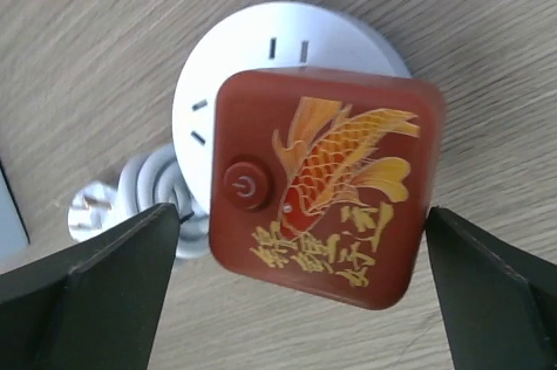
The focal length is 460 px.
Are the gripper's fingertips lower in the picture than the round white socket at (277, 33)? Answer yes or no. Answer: yes
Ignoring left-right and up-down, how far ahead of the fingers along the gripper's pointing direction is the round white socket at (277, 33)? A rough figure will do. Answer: approximately 6 cm
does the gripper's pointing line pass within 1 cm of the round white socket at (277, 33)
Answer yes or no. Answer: no
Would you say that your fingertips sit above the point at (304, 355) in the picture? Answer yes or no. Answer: yes
